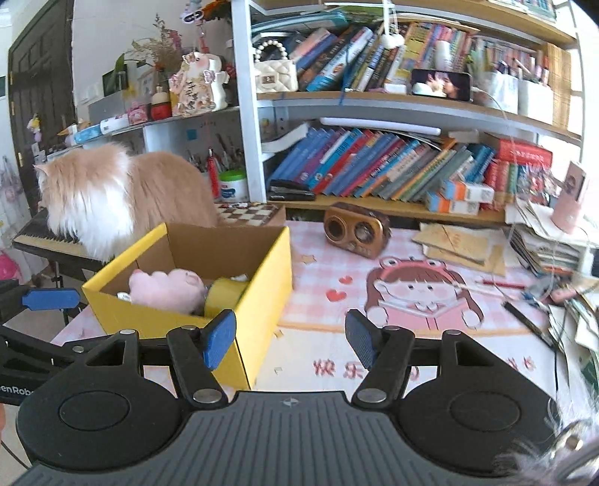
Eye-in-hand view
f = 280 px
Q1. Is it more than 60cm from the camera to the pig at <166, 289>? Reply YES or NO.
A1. NO

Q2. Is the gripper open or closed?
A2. Open

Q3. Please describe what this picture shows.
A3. A black robotic gripper with blue-tipped fingers is positioned before a cluttered desk holding an open yellow box, with a fluffy cat on the left and shelves of books behind.

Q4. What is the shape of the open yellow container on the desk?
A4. Rectangular, like a box

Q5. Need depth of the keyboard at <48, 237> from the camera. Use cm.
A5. 74.3cm

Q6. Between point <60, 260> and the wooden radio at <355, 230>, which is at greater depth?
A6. point <60, 260>

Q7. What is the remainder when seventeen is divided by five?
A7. The remainder is two.

